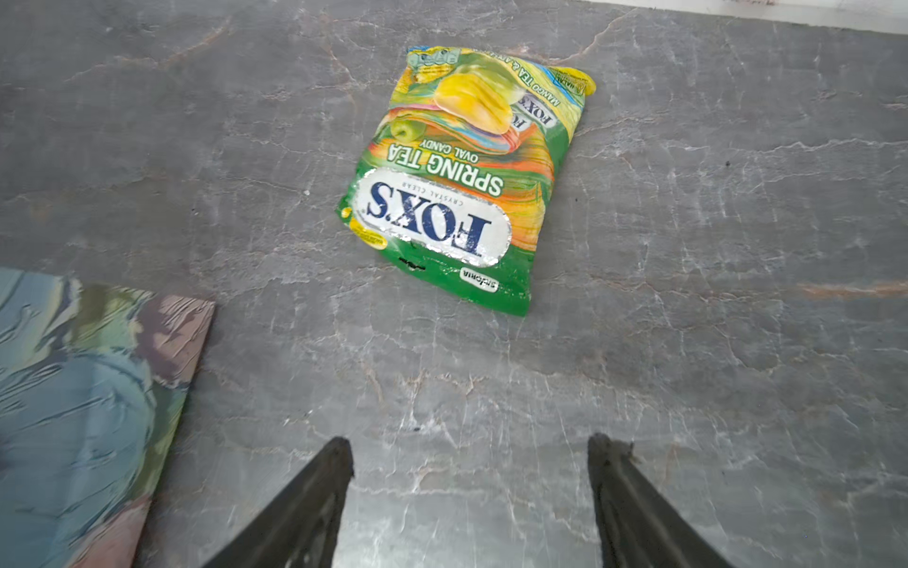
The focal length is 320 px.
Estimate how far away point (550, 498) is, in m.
0.17
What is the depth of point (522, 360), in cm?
18.8
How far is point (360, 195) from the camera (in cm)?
19.3
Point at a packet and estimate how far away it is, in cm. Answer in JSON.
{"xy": [449, 194], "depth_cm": 17.8}
